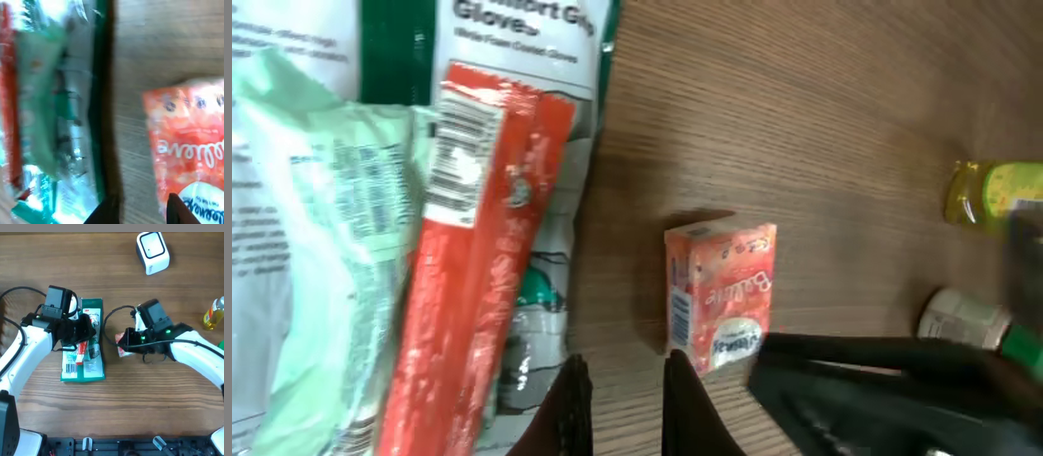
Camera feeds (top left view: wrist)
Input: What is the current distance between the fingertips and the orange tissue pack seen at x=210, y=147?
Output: Roughly 38 millimeters.
